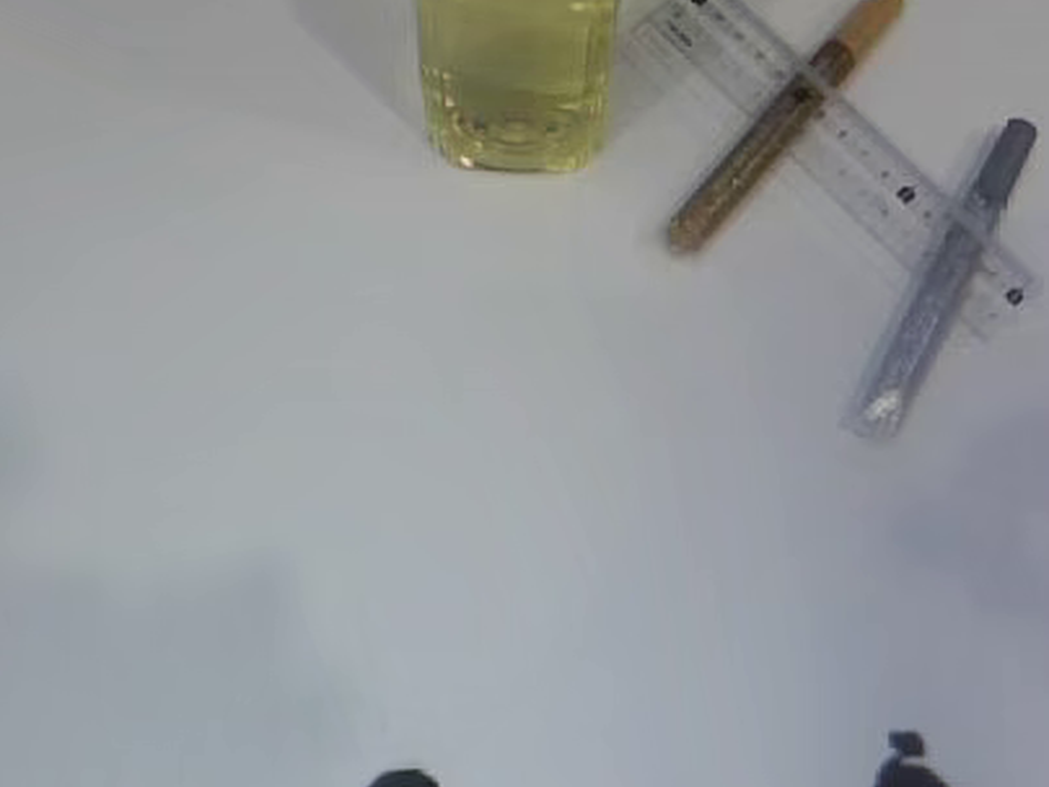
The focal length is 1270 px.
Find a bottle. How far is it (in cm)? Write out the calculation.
Pixel: (516, 16)
Edge pixels: (420, 55), (609, 55)
Size in the image = 609 − 420 = 189 px
True size ≈ 5.7 cm
Distance = focal length × true size / size in the image = 1270 × 5.7 / 189 = 38.3 cm
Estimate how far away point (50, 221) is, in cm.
41.3
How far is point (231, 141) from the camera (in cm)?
42.6
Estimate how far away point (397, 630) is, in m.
0.388
